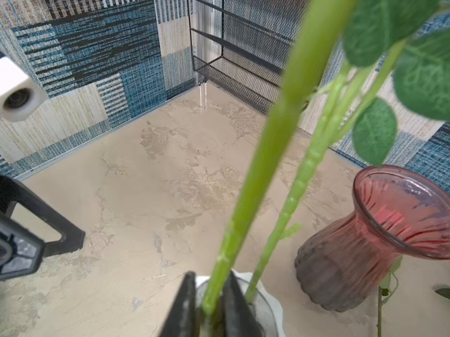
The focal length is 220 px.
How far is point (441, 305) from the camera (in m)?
0.350
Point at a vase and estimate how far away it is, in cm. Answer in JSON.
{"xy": [405, 218], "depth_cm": 24.0}
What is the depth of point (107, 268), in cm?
37.8
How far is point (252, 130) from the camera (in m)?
0.612
